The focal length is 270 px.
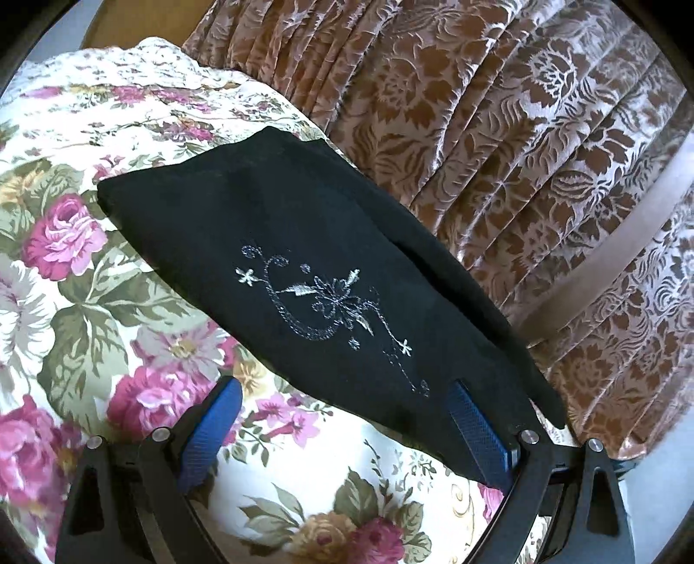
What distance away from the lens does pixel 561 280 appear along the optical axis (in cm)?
40.6

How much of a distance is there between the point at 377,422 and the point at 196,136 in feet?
0.982

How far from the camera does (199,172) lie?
0.164 m

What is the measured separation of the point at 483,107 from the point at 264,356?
0.486 m

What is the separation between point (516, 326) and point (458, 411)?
1.739ft

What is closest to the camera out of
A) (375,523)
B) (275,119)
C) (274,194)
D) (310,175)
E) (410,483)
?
(375,523)

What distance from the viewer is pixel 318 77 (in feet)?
1.180

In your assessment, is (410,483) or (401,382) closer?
(410,483)

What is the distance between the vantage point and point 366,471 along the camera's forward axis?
0.113 m

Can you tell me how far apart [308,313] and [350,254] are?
7.7cm

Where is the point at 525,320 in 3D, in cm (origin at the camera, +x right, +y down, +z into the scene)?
(39.7, 3.9, 49.0)

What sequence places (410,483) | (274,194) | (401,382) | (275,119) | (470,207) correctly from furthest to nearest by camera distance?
1. (470,207)
2. (275,119)
3. (274,194)
4. (401,382)
5. (410,483)

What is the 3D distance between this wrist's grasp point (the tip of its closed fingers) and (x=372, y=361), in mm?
31

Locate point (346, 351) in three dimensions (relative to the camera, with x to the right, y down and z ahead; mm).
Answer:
(1, 28, 149)

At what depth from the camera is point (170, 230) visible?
11.9 centimetres

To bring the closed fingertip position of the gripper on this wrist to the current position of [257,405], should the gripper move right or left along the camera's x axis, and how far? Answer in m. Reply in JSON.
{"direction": "left", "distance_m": 0.037}

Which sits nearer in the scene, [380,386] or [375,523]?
[375,523]

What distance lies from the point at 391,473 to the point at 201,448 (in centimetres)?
9.9

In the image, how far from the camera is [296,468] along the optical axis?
3.79 inches

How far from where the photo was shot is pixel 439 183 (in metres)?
0.426

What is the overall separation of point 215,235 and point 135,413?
0.106m

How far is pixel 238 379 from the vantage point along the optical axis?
0.106 m

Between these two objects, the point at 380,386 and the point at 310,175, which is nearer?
the point at 380,386

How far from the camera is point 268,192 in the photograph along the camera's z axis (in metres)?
0.196

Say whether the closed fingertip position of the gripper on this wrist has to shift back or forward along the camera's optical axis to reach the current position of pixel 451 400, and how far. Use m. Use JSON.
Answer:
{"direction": "back", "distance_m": 0.024}

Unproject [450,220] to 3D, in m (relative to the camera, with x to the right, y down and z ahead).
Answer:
(0.207, -0.160, 0.473)

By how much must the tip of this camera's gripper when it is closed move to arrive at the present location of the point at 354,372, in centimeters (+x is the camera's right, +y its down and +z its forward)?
(0.6, 0.4, 1.3)
